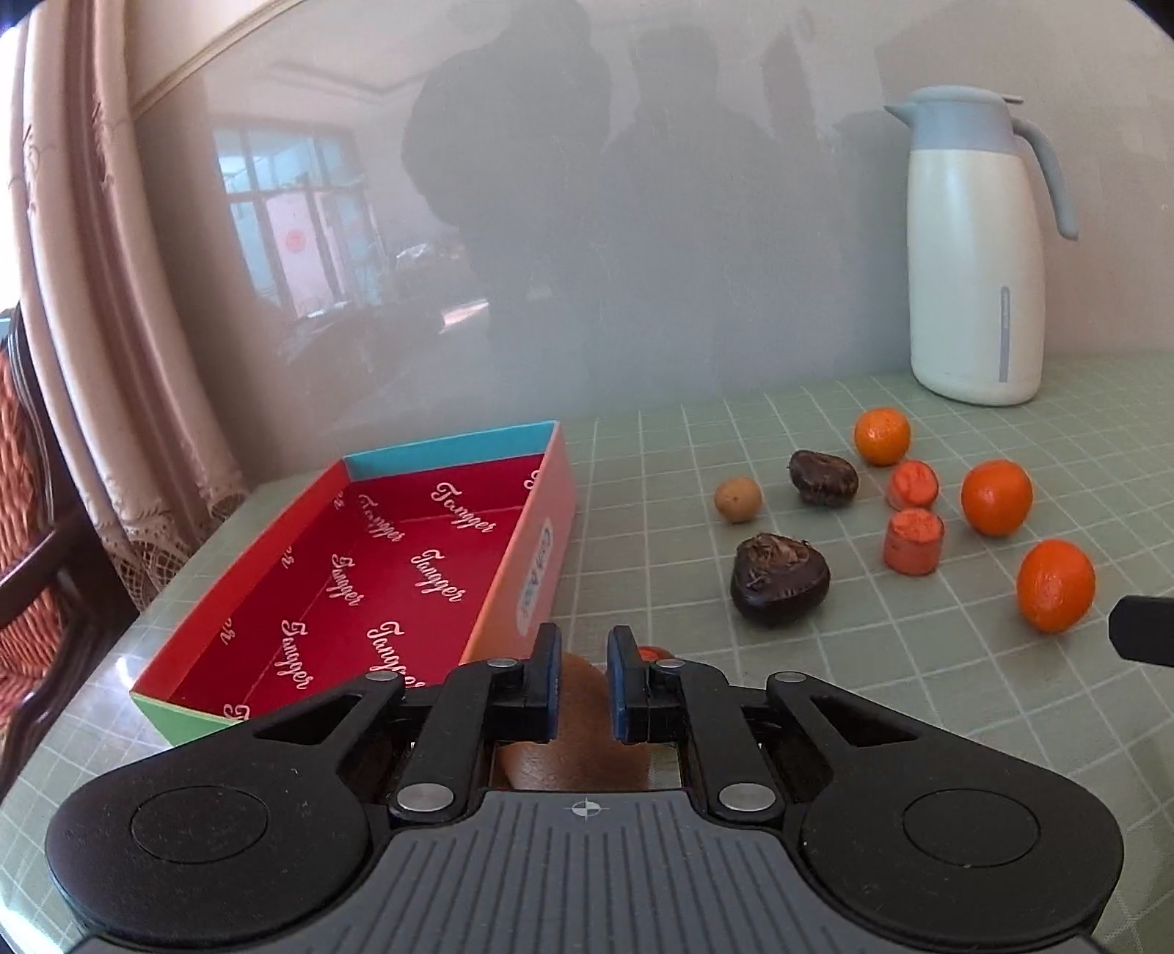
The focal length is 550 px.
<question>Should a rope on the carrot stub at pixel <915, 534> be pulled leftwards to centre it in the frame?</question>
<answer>yes</answer>
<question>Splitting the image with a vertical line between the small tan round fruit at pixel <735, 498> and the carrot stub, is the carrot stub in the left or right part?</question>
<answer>right</answer>
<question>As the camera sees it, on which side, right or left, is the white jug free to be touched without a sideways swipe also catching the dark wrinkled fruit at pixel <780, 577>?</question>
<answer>right</answer>
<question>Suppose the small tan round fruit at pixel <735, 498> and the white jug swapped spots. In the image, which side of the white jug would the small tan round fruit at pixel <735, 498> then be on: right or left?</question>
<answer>right</answer>
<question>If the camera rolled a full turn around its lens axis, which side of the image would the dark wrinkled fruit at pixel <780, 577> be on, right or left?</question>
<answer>right</answer>
